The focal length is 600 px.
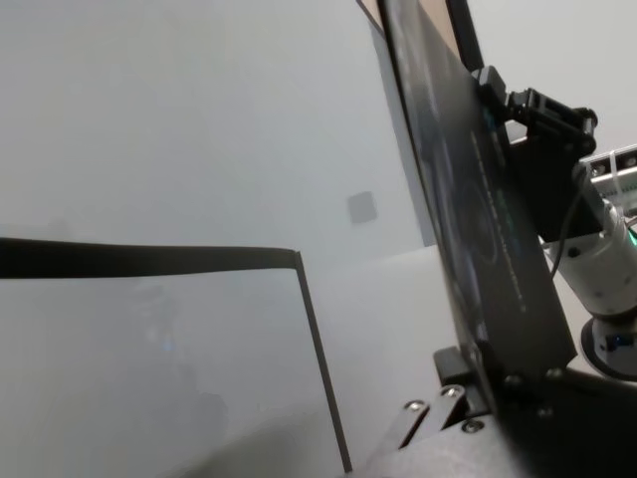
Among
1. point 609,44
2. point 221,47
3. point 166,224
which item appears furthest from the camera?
point 609,44

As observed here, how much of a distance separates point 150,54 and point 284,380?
0.22m

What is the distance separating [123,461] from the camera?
265 millimetres

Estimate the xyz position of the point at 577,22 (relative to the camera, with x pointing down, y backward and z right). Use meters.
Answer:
(-0.592, -1.571, 0.655)

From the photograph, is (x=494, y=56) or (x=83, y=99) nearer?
(x=83, y=99)

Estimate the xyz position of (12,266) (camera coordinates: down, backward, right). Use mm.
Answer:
(6, -231, -120)

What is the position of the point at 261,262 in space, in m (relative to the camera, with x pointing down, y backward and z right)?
(0.008, -0.414, -0.045)

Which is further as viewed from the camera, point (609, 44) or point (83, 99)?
point (609, 44)

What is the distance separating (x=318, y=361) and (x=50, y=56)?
0.29 meters

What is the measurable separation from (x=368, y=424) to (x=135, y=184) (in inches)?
12.78

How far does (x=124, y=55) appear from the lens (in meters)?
0.30

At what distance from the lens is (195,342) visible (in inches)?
12.93

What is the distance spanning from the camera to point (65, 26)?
0.27m

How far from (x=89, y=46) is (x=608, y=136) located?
151.0 centimetres

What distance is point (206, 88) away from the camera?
1.259 ft

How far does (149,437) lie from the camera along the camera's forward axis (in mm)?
282

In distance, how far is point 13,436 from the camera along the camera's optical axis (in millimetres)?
219

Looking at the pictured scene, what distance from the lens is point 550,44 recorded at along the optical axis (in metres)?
1.60

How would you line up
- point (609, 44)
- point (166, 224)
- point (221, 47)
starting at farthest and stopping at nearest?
point (609, 44) → point (221, 47) → point (166, 224)

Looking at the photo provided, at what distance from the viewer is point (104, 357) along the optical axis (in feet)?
0.88

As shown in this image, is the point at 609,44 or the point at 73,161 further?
the point at 609,44

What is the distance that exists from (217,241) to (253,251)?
4.1 cm

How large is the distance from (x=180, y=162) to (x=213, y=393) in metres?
0.13
